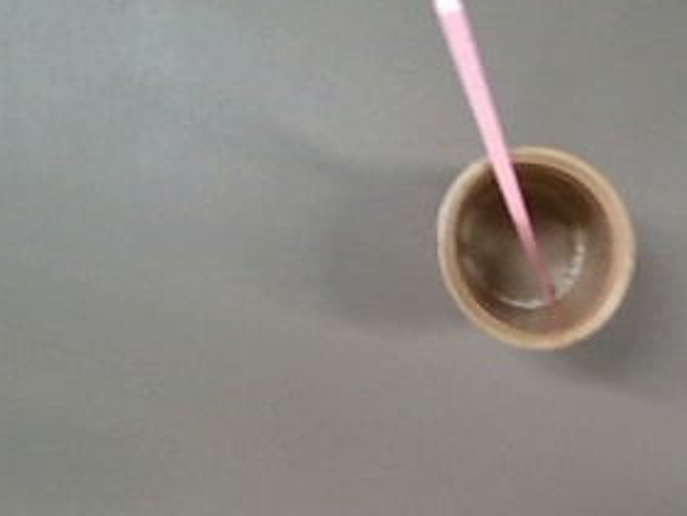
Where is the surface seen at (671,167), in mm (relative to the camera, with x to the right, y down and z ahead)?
(173, -48, 491)

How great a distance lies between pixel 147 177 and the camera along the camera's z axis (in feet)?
1.763

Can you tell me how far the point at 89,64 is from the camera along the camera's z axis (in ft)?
1.775

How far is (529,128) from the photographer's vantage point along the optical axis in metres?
0.503

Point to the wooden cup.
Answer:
[539,250]

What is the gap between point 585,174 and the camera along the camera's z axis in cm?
37.9

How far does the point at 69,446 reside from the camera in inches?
21.62

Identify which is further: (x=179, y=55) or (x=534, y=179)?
(x=179, y=55)

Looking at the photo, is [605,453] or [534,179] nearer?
[534,179]

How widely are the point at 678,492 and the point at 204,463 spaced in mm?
266

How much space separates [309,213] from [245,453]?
0.138m

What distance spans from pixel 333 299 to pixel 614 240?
0.179 meters

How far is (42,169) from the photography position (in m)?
0.547

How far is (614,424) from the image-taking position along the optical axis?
1.635ft

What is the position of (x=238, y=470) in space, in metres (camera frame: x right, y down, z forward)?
(-0.058, 0.120, 0.534)

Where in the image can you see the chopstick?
[495,135]

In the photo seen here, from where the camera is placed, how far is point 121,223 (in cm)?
54.0

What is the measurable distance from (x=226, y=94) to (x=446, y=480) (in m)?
0.239
